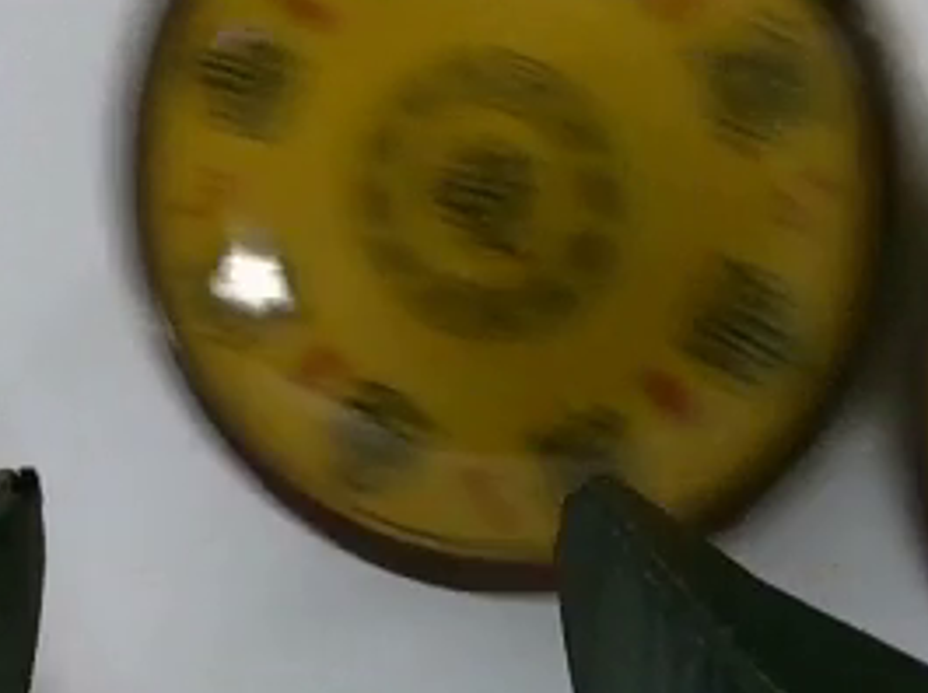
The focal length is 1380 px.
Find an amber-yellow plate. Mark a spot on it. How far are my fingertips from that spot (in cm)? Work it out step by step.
Where the fingertips would meet: at (300, 501), depth ≈ 14.9 cm
Amber-yellow plate: at (516, 141), depth ≈ 25.6 cm
Ahead = object depth - fingertip depth = 25.6 - 14.9 = 10.7 cm
Right of the fingertips ≈ 3.8 cm
Down from the fingertips ≈ -5.1 cm
Distance = √(ahead² + right² + down²) = √(10.7² + 3.8² + (-5.1)²) = 12.4 cm
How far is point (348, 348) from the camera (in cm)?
27.9
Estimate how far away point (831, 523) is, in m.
0.245
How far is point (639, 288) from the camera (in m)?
0.251
